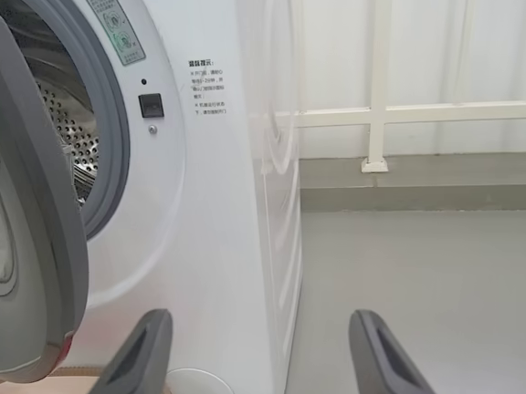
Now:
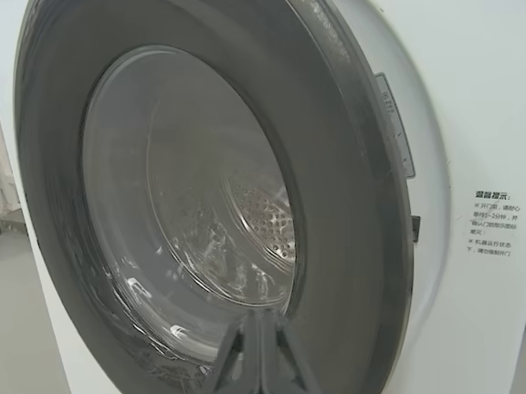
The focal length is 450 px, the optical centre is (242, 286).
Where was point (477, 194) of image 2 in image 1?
[189, 64]
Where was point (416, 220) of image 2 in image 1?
[156, 96]
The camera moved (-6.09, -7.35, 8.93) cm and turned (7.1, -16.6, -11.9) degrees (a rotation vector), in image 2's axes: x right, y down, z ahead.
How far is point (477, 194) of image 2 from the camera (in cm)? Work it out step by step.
In image 1: (189, 64)
Lens distortion: small
With the camera's turn undone = (189, 64) rotated by (-7.1, 16.6, 11.9) degrees = (359, 133)
Shift in x = 359 - 477 = -118 px
Pixels from centre = 359 - 242 = 117 px
Depth = (focal length · move right - pixels from centre · move ahead) / shift = (450 · (-6.09) - 117 · 8.93) / (-118) = (-2740.5 - 1044.81) / (-118) = -3785.31 / (-118) = 32.1 cm
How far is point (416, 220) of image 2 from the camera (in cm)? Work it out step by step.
In image 1: (156, 96)
Lens distortion: small
With the camera's turn undone = (156, 96) rotated by (-7.1, 16.6, 11.9) degrees = (321, 159)
Shift in x = 321 - 416 = -95 px
Pixels from centre = 321 - 242 = 79 px
Depth = (focal length · move right - pixels from centre · move ahead) / shift = (450 · (-6.09) - 79 · 8.93) / (-95) = (-2740.5 - 705.47) / (-95) = -3445.97 / (-95) = 36.3 cm
